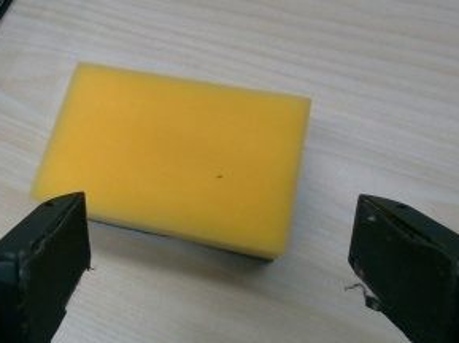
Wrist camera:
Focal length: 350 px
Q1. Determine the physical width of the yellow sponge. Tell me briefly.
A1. The yellow sponge: about 68 millimetres.

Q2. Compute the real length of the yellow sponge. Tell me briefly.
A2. It's 106 millimetres long.

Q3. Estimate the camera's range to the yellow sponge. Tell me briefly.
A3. Estimated at 143 millimetres.

